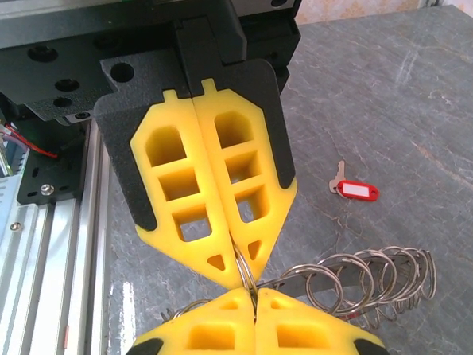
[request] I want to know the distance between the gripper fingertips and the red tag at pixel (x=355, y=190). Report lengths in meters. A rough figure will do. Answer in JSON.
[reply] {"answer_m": 0.29}
